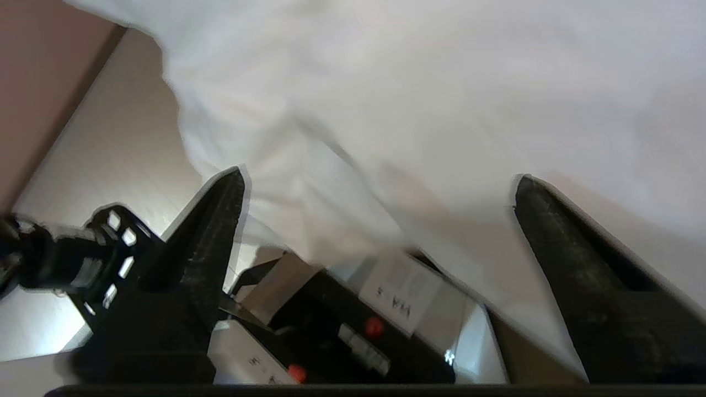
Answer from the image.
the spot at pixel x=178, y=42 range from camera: 26.2 centimeters
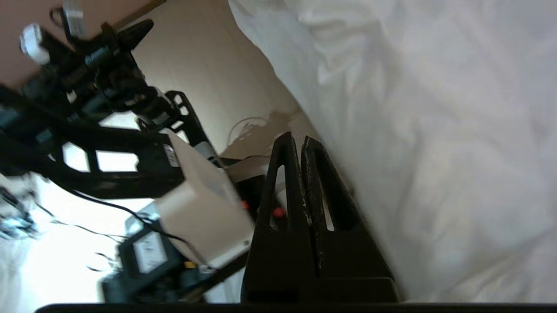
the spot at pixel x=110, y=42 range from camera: 50.6 centimeters
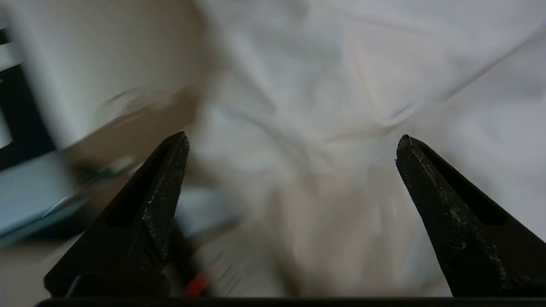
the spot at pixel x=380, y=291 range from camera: 16.8 centimeters
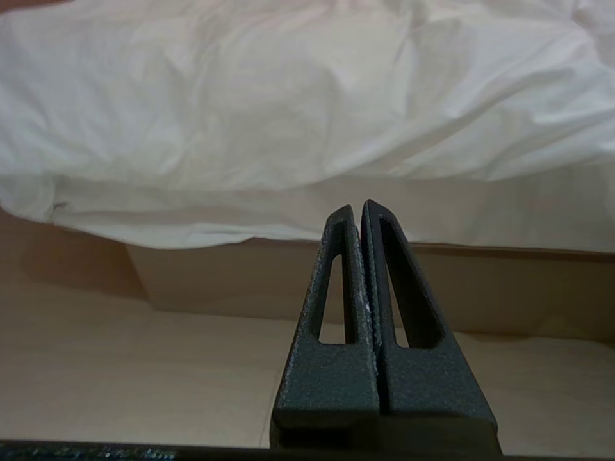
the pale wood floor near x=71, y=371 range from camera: 87.8 centimeters
